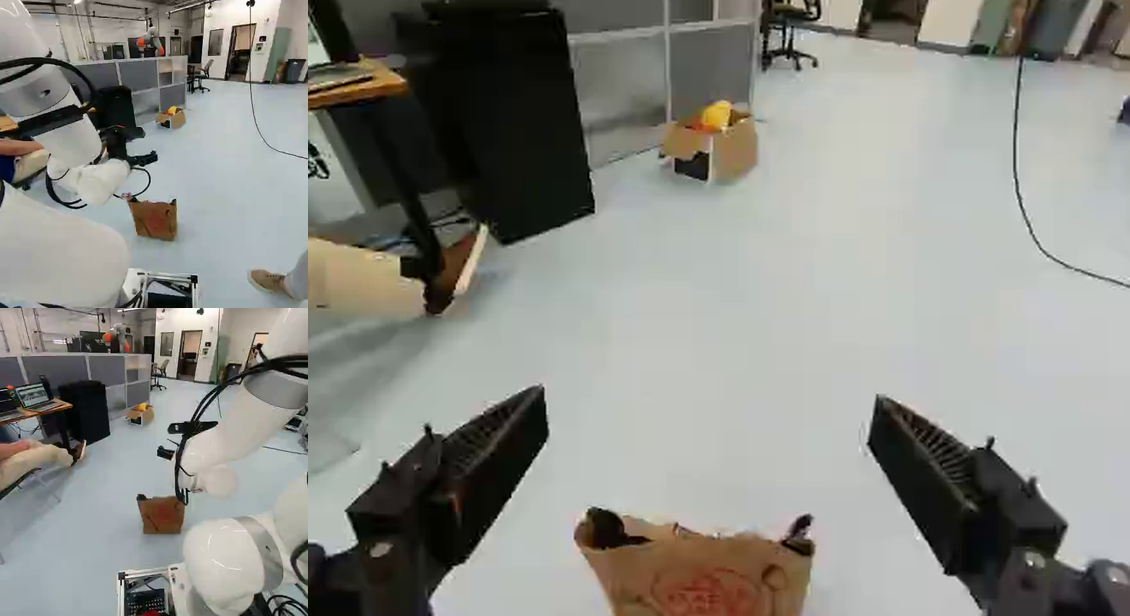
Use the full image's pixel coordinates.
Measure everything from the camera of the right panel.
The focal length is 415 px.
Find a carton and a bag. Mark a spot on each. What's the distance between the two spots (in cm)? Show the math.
Carton: at (730, 152), depth ≈ 219.6 cm
Bag: at (701, 612), depth ≈ 68.0 cm
Difference in the image plane ≈ 132.0 cm
Depth difference = 219.6 − 68.0 = 151.6 cm
Distance = √(difference in the image plane² + depth difference²) = √(132.0² + 151.6²) = 201.0 cm
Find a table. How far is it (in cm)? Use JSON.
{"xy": [371, 86], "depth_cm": 86.1}
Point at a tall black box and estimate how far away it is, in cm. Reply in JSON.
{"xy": [492, 125], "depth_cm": 135.8}
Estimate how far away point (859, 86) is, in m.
4.17
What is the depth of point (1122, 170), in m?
2.72
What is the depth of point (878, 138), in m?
2.97
